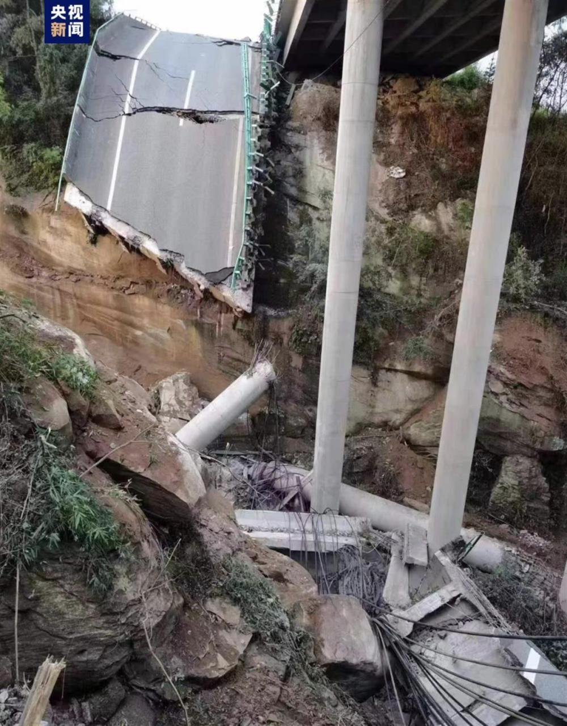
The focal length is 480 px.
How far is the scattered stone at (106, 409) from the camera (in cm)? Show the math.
Edge pixels: (105, 395), (105, 427)
Real span ≈ 27.4 cm
Span in pixels = 427 − 395 = 32 px
Depth = focal length × real span / span in pixels = 480 × 27.4 / 32 = 411.0 cm
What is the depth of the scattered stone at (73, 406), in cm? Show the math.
Edge pixels: (63, 382), (80, 428)
Real span ≈ 39.7 cm
Span in pixels = √((80 − 63)² + (428 − 382)²) = 49 px
Depth = focal length × real span / span in pixels = 480 × 39.7 / 49 = 388.9 cm
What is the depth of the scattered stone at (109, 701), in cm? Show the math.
Edge pixels: (90, 714), (125, 689)
Real span ≈ 29.6 cm
Span in pixels = √((125 − 90)² + (714 − 689)²) = 43 px
Depth = focal length × real span / span in pixels = 480 × 29.6 / 43 = 330.4 cm
